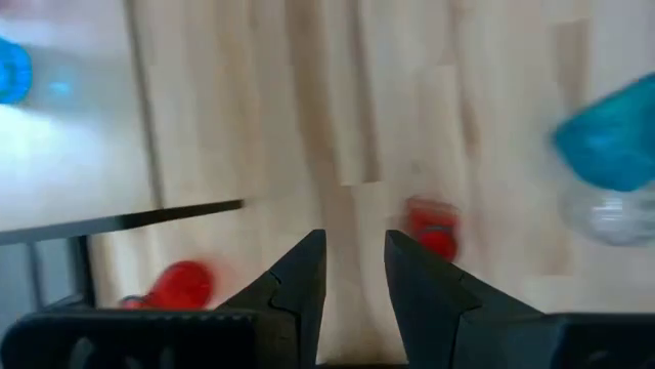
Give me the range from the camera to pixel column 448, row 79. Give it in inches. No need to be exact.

14 inches

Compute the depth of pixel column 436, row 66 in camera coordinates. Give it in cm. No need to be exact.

35 centimetres

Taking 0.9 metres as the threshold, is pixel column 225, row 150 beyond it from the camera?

no

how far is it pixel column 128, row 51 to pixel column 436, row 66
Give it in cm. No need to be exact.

29 centimetres

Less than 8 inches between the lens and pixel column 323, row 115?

no

